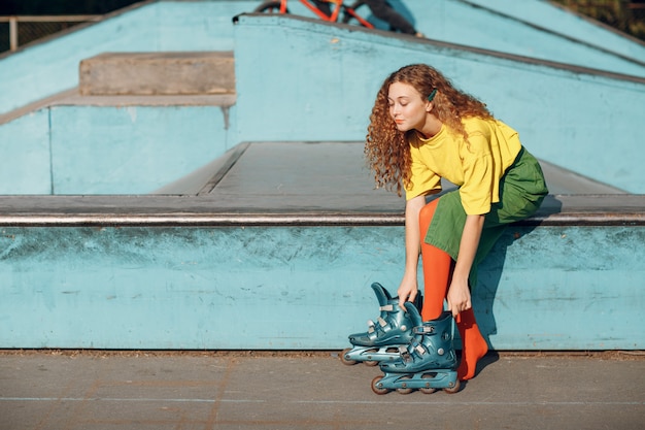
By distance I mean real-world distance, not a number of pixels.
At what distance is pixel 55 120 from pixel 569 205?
491 cm

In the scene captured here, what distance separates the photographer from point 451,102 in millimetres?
3732

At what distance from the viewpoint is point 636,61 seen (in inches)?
414

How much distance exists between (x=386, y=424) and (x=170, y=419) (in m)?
0.87

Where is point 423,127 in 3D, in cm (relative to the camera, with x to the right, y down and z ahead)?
(43, -37, 380)

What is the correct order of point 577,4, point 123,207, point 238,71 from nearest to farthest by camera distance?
point 123,207, point 238,71, point 577,4

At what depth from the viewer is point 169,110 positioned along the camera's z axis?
7730 mm

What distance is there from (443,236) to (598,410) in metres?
0.95

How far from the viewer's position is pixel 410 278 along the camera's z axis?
3930mm

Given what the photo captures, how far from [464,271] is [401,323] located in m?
0.46

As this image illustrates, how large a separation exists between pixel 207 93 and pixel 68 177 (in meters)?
1.55

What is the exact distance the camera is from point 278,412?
3.72m

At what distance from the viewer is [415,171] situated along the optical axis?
3975 millimetres

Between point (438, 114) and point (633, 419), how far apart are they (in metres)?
1.45

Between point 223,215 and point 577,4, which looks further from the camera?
point 577,4

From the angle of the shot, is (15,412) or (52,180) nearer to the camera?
(15,412)

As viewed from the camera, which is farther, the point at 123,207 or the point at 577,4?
the point at 577,4

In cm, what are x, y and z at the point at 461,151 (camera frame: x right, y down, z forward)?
(57, -26, 371)

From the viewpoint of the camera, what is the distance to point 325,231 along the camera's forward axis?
4262 millimetres

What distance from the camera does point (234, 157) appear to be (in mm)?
6684

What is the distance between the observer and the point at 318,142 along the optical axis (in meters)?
7.51

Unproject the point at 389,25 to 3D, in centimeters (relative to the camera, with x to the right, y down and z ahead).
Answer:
(76, -215, 1027)

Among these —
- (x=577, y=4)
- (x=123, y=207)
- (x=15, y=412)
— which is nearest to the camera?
(x=15, y=412)
